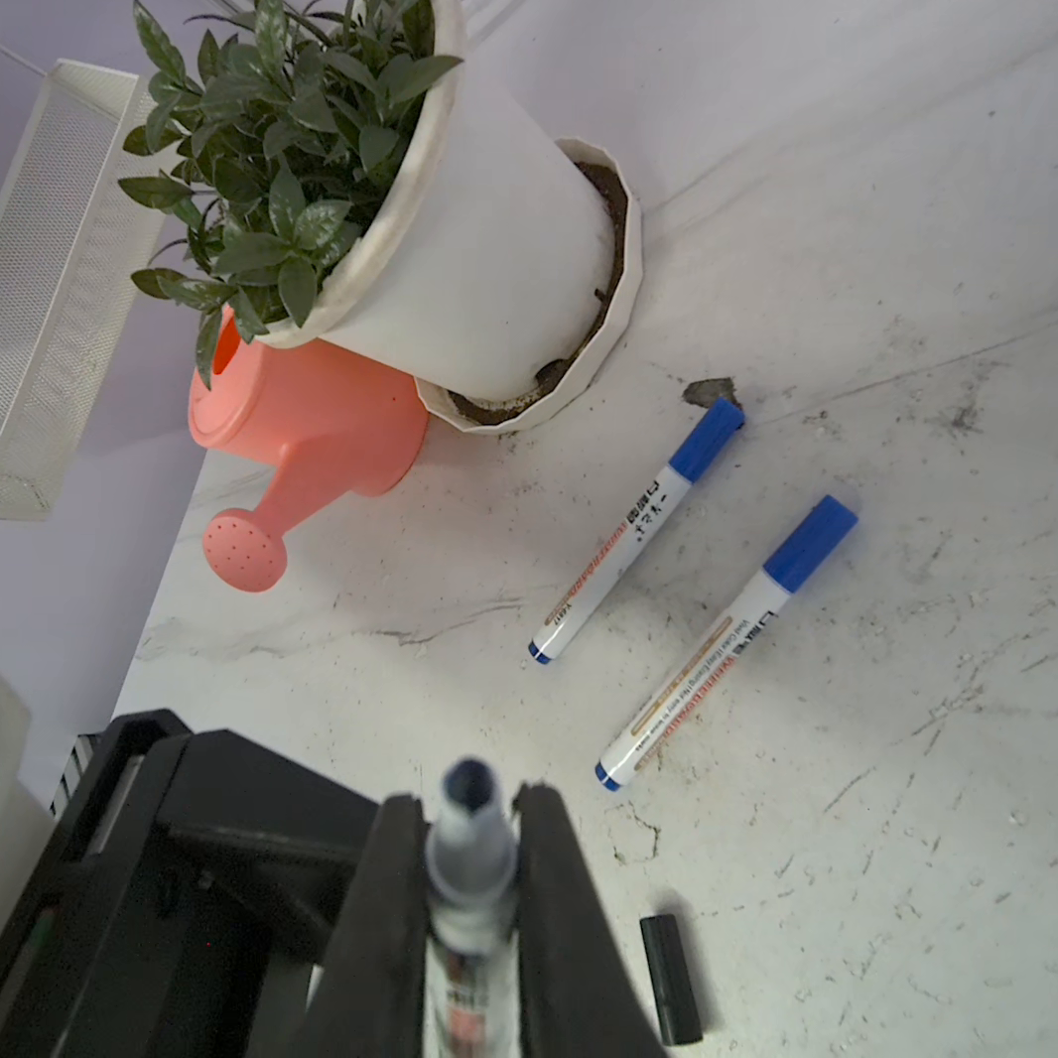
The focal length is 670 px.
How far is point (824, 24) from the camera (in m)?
0.299
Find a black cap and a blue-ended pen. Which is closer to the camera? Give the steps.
Black cap: at (678, 1018), depth: about 22.8 cm
Blue-ended pen: at (638, 526), depth: about 28.5 cm
Comparison: 22.8 < 28.5
Closer: black cap
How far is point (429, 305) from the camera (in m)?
0.286
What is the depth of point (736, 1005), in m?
0.225
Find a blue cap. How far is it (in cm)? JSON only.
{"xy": [725, 415], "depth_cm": 27.2}
